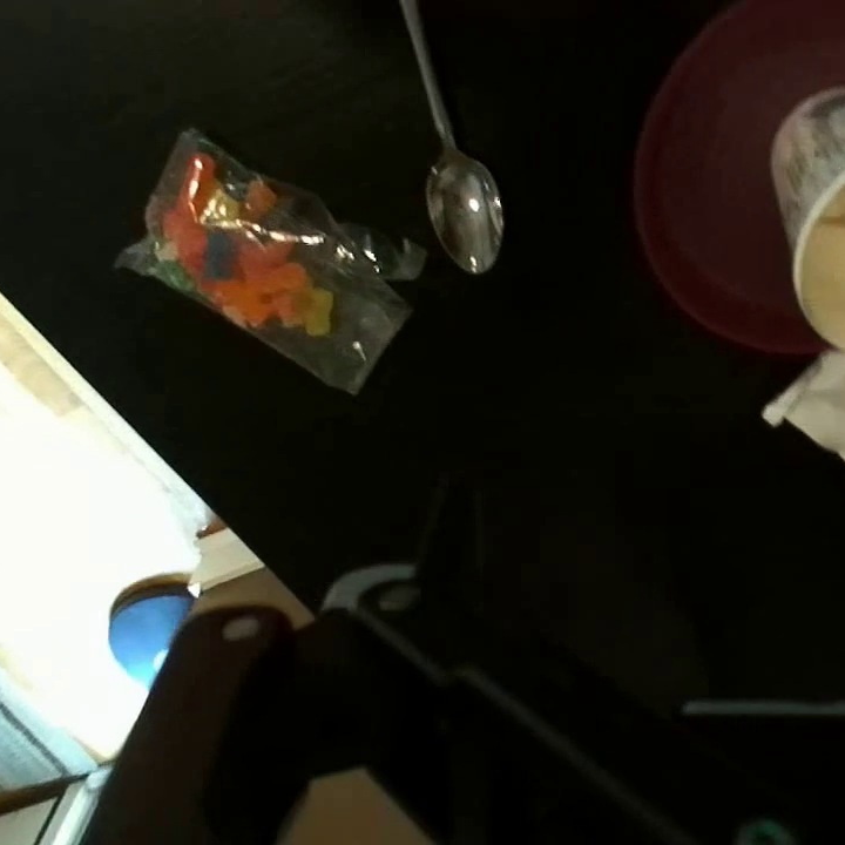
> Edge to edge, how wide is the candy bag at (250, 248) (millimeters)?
81 millimetres.
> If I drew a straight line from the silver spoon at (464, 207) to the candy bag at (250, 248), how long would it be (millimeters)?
109 millimetres.
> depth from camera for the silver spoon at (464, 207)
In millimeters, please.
419 millimetres.
